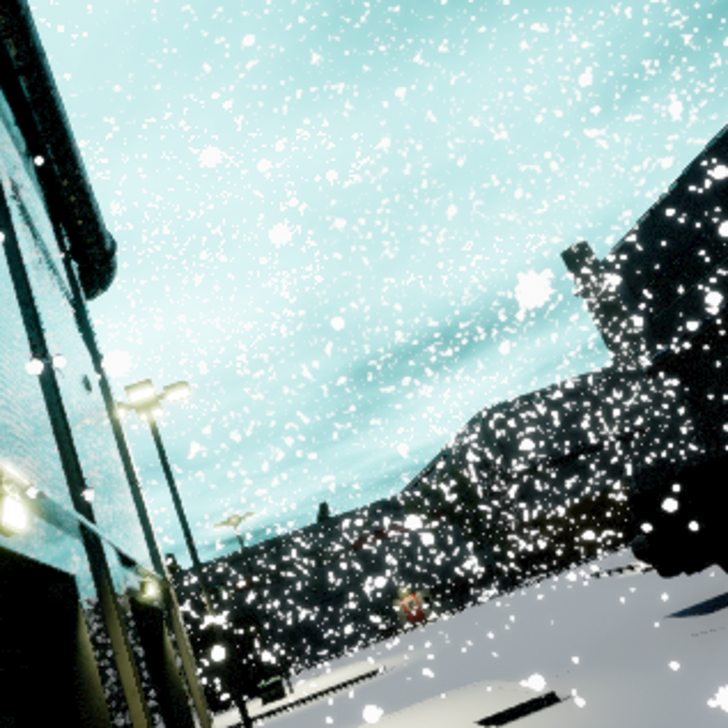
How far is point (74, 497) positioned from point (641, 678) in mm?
12915

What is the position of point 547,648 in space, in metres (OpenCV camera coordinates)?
(5.83, 9.42, 24.90)

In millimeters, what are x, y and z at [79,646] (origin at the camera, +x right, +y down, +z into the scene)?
(-2960, 2930, 7143)

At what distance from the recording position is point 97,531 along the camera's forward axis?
8187 mm

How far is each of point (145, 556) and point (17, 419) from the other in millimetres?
8822

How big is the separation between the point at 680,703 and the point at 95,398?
1250 cm

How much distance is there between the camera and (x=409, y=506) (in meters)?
67.4

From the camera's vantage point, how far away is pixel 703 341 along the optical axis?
1366 inches

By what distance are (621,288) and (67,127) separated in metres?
32.1

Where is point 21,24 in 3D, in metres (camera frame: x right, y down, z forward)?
(-5.65, -5.55, 11.56)

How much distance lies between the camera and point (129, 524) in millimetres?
14062

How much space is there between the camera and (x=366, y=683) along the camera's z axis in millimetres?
33771

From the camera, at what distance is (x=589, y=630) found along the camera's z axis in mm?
25807

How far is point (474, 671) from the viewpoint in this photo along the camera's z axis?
2550 centimetres

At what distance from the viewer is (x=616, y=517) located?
7042 centimetres

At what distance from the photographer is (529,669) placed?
22.1m

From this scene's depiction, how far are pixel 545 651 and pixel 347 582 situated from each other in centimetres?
3843
